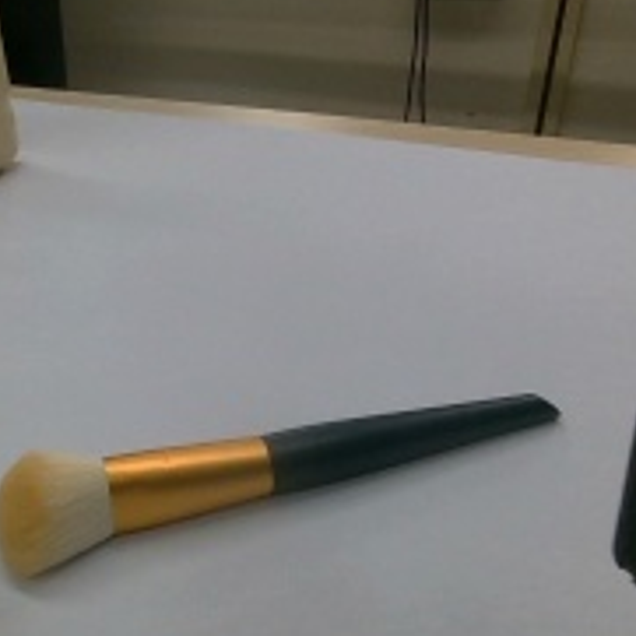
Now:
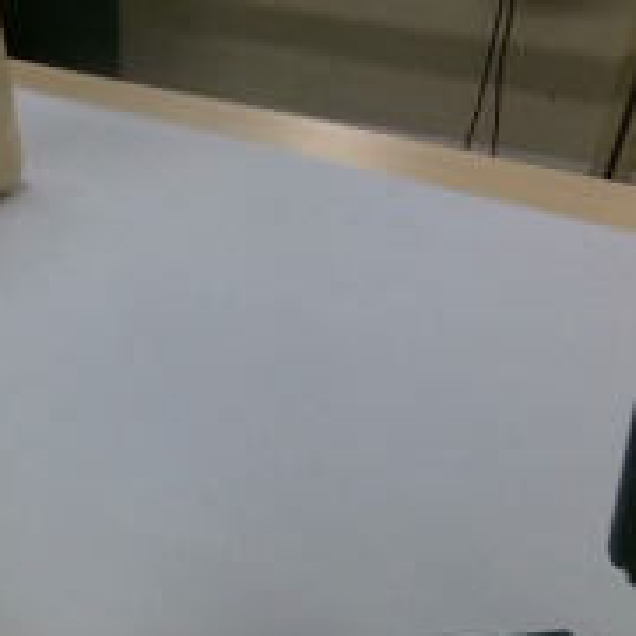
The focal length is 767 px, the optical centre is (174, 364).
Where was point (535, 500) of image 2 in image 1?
[495, 328]
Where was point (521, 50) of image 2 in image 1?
[439, 74]
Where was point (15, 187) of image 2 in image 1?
[12, 166]
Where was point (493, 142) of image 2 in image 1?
hidden
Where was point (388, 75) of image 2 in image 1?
[319, 104]
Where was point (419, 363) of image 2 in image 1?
[387, 253]
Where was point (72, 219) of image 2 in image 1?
[69, 183]
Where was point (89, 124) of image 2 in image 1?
[69, 117]
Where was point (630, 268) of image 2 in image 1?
[551, 181]
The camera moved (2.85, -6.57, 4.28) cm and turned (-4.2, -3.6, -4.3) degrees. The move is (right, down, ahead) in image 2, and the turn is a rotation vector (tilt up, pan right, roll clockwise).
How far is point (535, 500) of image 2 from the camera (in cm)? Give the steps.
Same point in image 1: (495, 328)
Lens distortion: small
Without the rotation = (495, 328) rotated by (4.2, 3.6, 4.3) degrees = (559, 296)
Parallax in y = 296 - 500 = -204 px
Pixels from centre = 296 - 364 = -68 px
Depth = (focal length * move down - pixels from centre * move ahead) / parallax = (767 * (-6.57) - (-68) * 4.28) / (-204) = (-5039.19 - (-291.04)) / (-204) = -4748.15 / (-204) = 23.3 cm
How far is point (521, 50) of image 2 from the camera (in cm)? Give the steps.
Same point in image 1: (439, 74)
Lens distortion: small
Without the rotation = (439, 74) rotated by (4.2, 3.6, 4.3) degrees = (528, 23)
Parallax in y = 23 - 50 = -27 px
Pixels from centre = 23 - 364 = -341 px
Depth = (focal length * move down - pixels from centre * move ahead) / parallax = (767 * (-6.57) - (-341) * 4.28) / (-27) = (-5039.19 - (-1459.48)) / (-27) = -3579.71 / (-27) = 132.6 cm
